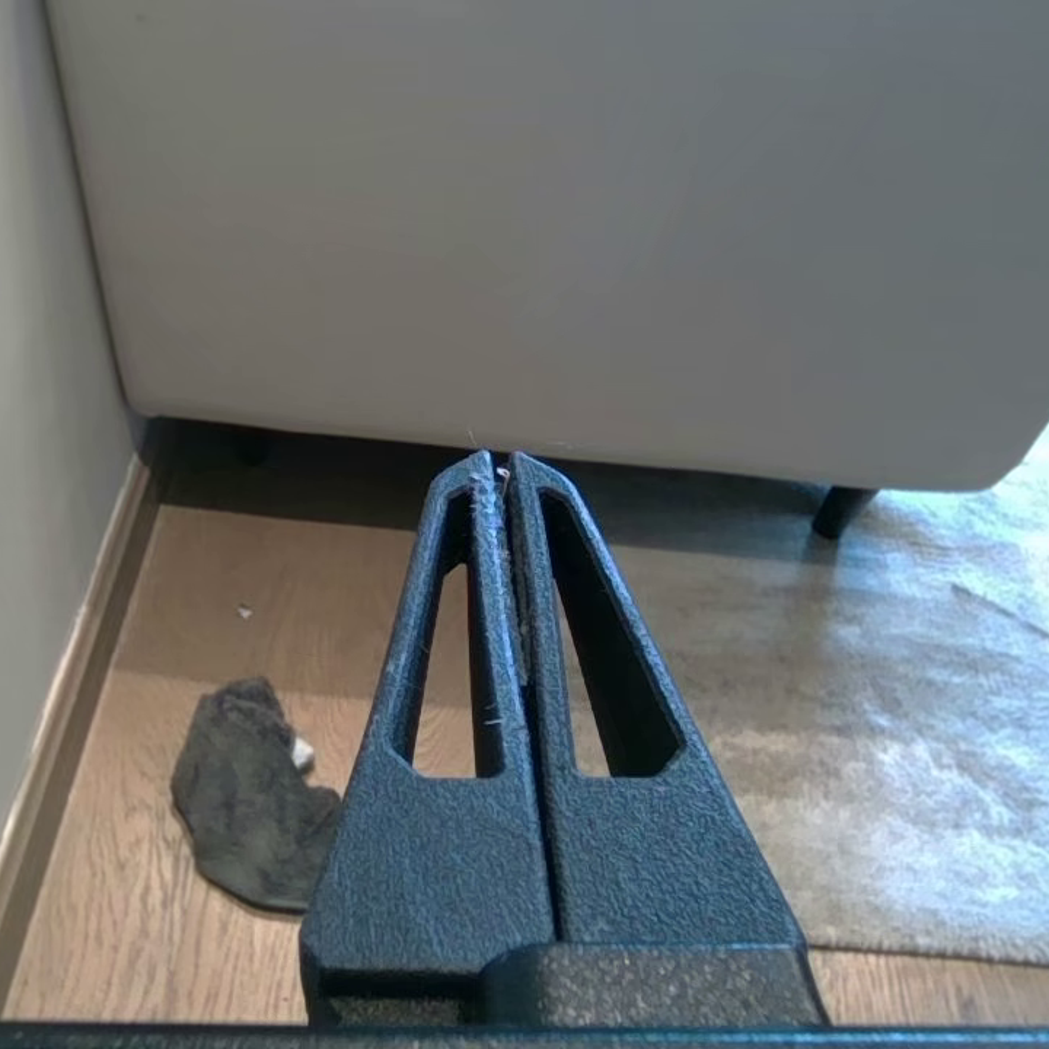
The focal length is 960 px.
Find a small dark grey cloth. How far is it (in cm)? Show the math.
Pixel: (260, 818)
Endpoints: (193, 840), (301, 774)
Span in pixels = sqrt((301 - 193)^2 + (840 - 774)^2) = 127 px
Actual span: about 9.8 cm
Distance from the camera = focal length * actual span / span in pixels = 960 * 9.8 / 127 = 74.1 cm
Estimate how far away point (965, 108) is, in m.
0.630
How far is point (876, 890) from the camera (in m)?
0.801
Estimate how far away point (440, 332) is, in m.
0.791
